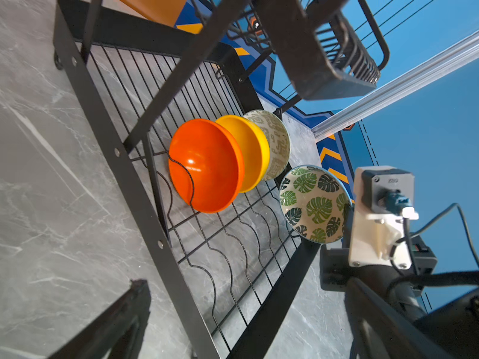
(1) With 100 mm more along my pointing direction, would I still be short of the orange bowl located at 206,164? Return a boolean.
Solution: true
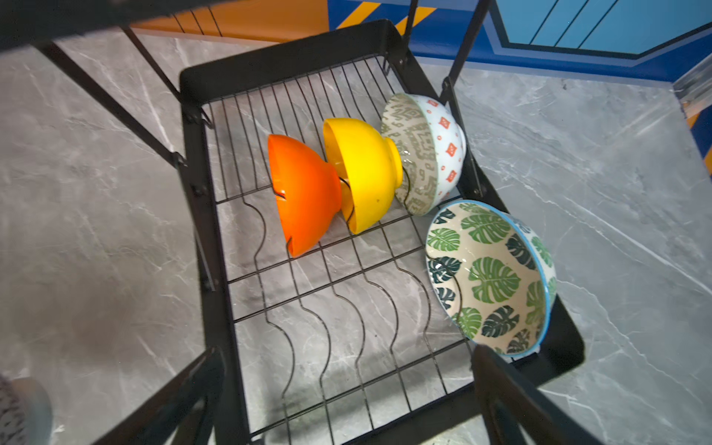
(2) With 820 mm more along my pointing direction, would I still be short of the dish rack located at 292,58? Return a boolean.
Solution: false
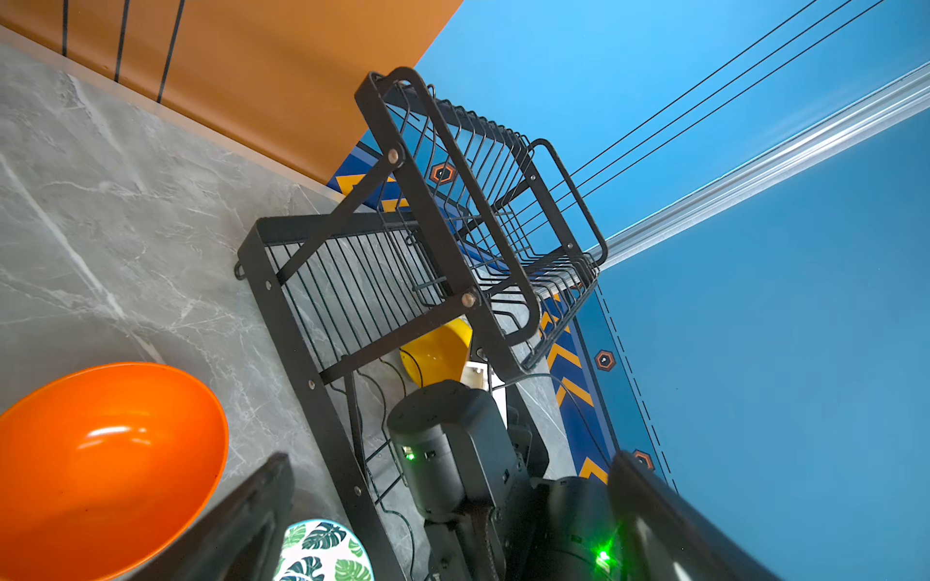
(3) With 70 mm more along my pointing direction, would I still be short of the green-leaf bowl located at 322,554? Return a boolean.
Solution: true
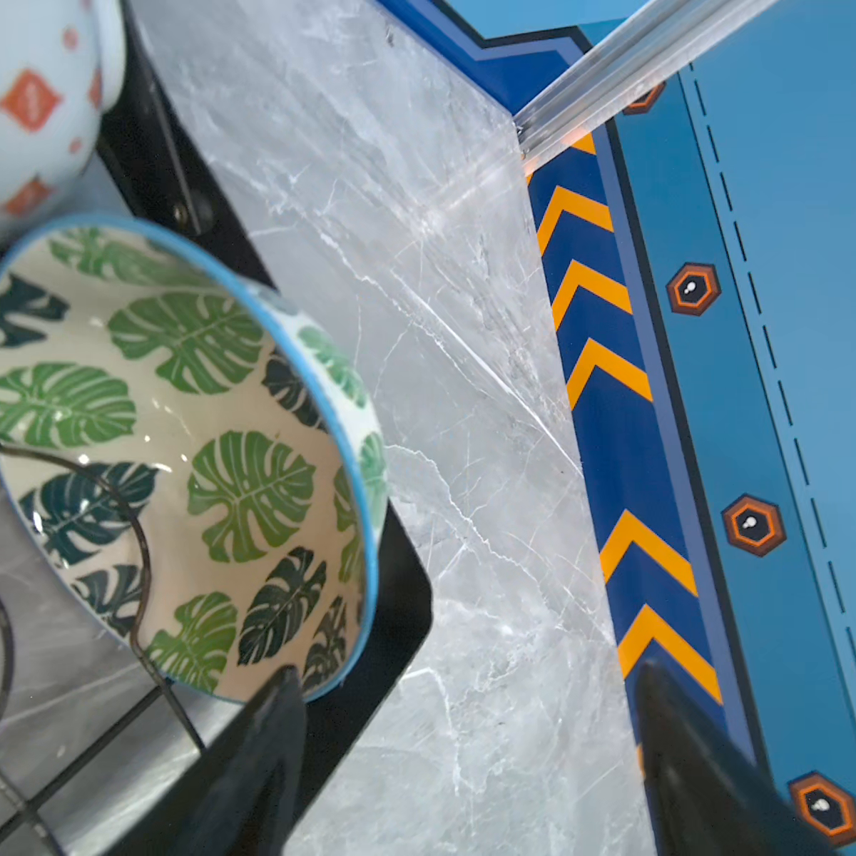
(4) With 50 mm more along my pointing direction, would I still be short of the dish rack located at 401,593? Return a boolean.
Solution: true
